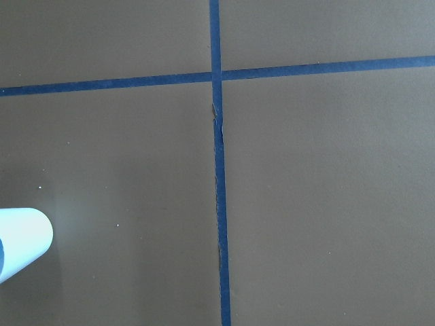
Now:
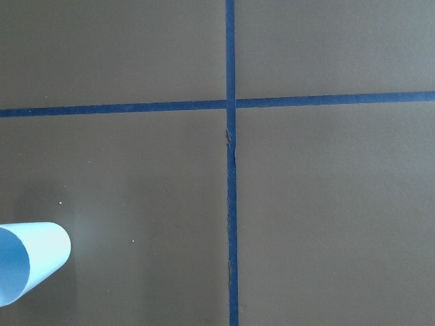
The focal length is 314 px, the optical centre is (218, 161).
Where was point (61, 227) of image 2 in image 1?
[41, 212]
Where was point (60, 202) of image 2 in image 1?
[40, 187]
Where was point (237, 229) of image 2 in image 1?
[226, 209]
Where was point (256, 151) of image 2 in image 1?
[245, 126]
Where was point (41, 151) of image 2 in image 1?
[17, 133]
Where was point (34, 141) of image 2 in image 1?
[9, 123]
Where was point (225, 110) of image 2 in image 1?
[210, 83]
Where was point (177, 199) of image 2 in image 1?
[163, 180]
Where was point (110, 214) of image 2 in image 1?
[92, 197]
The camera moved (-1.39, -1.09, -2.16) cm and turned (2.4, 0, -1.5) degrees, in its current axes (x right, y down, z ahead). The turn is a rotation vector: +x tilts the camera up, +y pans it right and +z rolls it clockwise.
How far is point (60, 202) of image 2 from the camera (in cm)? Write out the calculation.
Same point in image 1: (40, 187)
Lens distortion: small
Without the rotation = (40, 187) rotated by (-2.4, 0, 1.5) degrees = (38, 196)
Disparity in x = 38 − 60 = -22 px
Pixels from centre = 38 − 218 = -180 px
Depth = (focal length × move right − pixels from centre × move ahead) / disparity = (314 × (-1.39) − (-180) × (-2.16)) / (-22) = (-436.46 − 388.8) / (-22) = -825.26 / (-22) = 37.5 cm
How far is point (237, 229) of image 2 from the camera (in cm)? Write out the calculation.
Same point in image 1: (226, 209)
Lens distortion: small
Without the rotation = (226, 209) rotated by (-2.4, 0, 1.5) degrees = (225, 223)
Disparity in x = 225 − 237 = -12 px
Pixels from centre = 225 − 218 = 7 px
Depth = (focal length × move right − pixels from centre × move ahead) / disparity = (314 × (-1.39) − 7 × (-2.16)) / (-12) = (-436.46 − (-15.12)) / (-12) = -421.34 / (-12) = 35.1 cm
